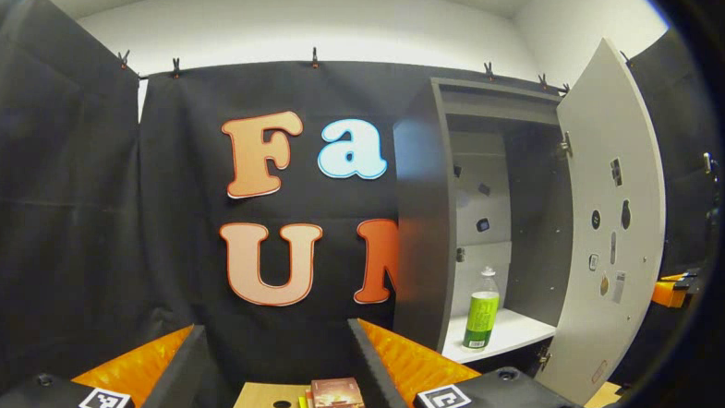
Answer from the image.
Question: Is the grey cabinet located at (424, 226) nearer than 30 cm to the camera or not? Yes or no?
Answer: no

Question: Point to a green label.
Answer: (481, 309)

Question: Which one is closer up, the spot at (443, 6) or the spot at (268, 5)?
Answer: the spot at (268, 5)

